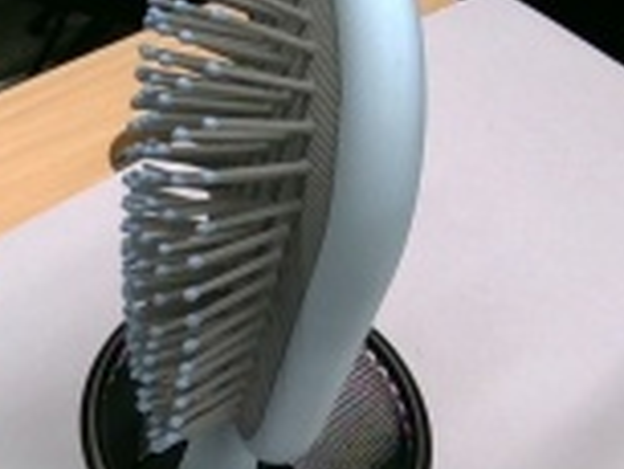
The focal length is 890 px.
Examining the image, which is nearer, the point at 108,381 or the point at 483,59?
the point at 108,381

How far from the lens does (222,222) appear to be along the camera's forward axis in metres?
0.14

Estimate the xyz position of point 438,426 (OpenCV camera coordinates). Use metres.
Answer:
(0.048, 0.075, 0.349)

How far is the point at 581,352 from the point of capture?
1.268 feet

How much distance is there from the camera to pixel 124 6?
895mm

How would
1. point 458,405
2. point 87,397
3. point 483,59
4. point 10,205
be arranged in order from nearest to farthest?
point 87,397, point 458,405, point 10,205, point 483,59

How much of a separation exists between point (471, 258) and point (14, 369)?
206 millimetres

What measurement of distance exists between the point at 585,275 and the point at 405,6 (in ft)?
1.04

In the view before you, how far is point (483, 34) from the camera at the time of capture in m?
0.53

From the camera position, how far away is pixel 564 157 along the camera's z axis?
1.539ft

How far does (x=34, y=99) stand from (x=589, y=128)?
0.29 metres

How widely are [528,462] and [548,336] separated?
6.4 centimetres

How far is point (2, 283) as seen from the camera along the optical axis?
0.35 meters

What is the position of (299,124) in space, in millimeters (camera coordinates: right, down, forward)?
(-2, -16, 128)

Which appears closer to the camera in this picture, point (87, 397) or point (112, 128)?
point (87, 397)

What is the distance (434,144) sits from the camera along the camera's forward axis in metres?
0.46

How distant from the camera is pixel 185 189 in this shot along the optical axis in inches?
5.46
